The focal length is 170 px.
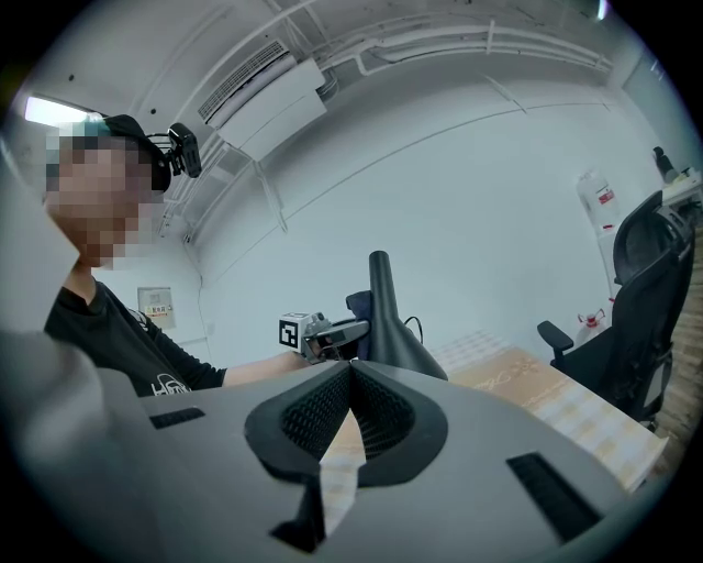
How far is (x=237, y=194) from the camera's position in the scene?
175.7 centimetres

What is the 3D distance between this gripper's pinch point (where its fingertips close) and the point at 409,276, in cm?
102.7

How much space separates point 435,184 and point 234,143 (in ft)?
5.826

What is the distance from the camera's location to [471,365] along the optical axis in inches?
22.44

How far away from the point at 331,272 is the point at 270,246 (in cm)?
72.5

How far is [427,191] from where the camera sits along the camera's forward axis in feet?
3.354

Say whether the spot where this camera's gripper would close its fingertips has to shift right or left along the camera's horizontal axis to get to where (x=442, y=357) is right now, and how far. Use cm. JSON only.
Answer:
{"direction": "right", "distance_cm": 49.1}

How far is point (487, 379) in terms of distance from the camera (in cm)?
43.9

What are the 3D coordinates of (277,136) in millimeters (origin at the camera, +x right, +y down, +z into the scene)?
(-705, -1371, 1224)

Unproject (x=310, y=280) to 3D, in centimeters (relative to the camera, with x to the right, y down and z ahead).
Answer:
(-33.1, 1.2, 133.3)

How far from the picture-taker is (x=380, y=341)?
0.801 feet

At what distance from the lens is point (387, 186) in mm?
1130

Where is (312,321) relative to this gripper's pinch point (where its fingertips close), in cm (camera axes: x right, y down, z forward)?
(-7.8, 4.0, 24.9)

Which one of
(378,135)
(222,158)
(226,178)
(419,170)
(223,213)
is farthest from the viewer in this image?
(223,213)

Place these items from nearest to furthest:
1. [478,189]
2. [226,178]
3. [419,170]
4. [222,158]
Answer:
[478,189] < [419,170] < [222,158] < [226,178]

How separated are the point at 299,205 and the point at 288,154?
0.751m

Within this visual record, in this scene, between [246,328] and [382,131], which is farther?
[246,328]

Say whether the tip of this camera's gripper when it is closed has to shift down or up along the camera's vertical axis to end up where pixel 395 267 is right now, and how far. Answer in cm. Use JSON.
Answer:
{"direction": "up", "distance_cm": 13.2}

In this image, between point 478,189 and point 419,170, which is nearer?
point 478,189

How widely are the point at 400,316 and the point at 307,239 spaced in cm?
96.4

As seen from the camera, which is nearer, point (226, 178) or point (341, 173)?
point (341, 173)

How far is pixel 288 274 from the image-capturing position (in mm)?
1416

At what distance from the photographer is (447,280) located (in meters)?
0.961

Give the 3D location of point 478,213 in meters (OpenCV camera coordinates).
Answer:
(0.846, -0.435, 0.897)

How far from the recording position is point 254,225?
1610 mm

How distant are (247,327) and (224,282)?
68.9cm

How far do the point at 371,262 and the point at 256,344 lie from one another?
5.703ft
